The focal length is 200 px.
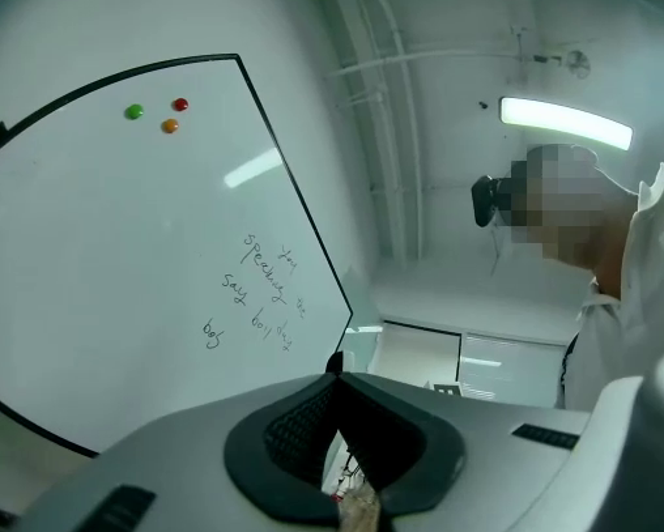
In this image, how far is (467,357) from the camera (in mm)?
1692

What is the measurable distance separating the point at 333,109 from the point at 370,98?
1.052 feet

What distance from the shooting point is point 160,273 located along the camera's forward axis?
1.026ft

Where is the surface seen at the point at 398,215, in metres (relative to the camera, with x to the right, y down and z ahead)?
(0.809, -0.635, 2.346)

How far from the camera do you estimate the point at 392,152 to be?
164.8cm

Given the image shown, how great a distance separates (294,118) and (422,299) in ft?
7.61

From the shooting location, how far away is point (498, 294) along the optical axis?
207.0cm

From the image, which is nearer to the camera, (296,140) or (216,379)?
(216,379)

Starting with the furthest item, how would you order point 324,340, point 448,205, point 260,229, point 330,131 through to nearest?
point 448,205, point 330,131, point 324,340, point 260,229

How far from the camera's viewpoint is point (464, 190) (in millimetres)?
2017

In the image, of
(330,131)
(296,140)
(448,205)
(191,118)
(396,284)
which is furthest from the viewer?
(396,284)

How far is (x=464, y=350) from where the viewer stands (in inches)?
68.51

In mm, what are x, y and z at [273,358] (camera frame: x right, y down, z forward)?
(-189, 298, 582)

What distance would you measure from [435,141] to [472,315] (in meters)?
2.02

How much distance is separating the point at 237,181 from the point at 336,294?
64.6 centimetres

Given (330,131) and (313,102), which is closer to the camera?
(313,102)

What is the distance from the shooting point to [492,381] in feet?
4.87

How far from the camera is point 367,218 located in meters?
2.44

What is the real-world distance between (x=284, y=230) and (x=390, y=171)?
1863mm

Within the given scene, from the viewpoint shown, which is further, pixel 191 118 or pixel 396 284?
pixel 396 284

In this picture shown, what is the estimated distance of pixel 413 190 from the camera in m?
2.25

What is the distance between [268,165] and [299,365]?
70.6cm

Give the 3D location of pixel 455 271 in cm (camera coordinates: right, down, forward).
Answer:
(171.5, 5.3, 248.9)
